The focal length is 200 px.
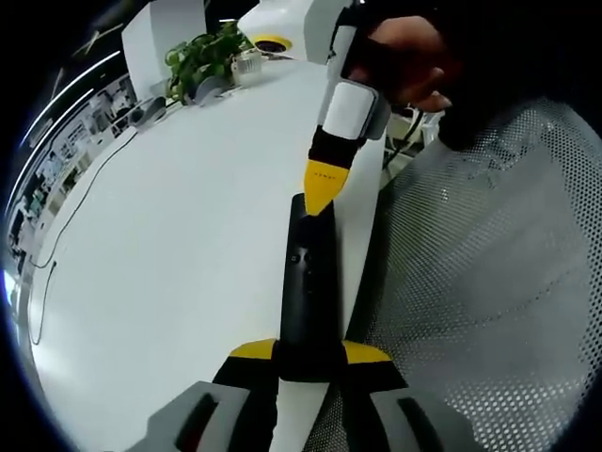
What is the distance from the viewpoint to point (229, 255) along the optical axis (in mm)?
162

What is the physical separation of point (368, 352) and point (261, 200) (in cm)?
16.6

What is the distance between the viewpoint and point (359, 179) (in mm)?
208

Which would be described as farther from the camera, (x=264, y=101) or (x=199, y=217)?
(x=264, y=101)

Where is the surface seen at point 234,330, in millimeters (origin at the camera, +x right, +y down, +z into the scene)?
(-56, 65, 129)

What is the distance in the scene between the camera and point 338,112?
0.270 feet

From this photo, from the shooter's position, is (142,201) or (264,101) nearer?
(142,201)

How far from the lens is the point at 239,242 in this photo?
169mm

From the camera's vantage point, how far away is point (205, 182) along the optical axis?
21.6 cm

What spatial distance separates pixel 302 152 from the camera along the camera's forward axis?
23.8 cm

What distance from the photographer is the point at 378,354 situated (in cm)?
8.2

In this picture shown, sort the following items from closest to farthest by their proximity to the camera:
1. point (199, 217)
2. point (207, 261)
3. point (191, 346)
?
1. point (191, 346)
2. point (207, 261)
3. point (199, 217)

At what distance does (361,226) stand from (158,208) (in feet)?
0.805

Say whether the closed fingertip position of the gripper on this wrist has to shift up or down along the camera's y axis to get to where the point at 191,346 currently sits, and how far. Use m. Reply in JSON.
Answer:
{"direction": "down", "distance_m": 0.032}

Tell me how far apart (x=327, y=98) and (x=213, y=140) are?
0.919ft

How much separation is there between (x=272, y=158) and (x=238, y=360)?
0.224m

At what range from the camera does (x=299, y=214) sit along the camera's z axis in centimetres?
15.0

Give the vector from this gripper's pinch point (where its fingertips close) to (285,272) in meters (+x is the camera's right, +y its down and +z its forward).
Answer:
(-0.014, -0.030, 0.009)

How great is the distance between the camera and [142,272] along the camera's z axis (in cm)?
15.3

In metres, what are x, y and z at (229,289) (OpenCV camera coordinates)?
(-0.065, 0.038, 0.146)

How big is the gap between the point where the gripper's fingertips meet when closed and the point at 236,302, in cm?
5.7

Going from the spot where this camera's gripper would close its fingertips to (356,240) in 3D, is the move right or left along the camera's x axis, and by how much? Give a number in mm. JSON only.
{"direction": "right", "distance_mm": 42}

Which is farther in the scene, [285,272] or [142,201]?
[142,201]

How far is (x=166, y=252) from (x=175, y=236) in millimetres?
20

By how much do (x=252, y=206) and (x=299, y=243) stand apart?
0.081m

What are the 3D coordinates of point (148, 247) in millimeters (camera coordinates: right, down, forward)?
(-183, 6, 169)

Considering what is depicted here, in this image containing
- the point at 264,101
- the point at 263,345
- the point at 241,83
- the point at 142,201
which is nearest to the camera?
the point at 263,345
